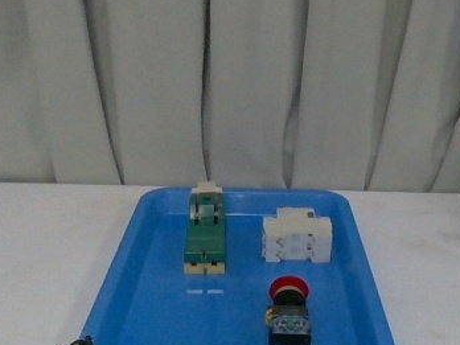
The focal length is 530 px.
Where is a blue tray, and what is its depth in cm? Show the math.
Position in the image: (163, 321)
Opposite edges: (103, 281), (374, 286)
Size in the image = √((374 − 103)² + (286 − 281)²) = 271 px
Actual size ≈ 25.9 cm
Distance = focal length × actual size ÷ size in the image = 530 × 25.9 ÷ 271 = 50.7 cm
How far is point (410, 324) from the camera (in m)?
0.504
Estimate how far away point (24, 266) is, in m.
0.577
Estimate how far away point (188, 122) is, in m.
0.687
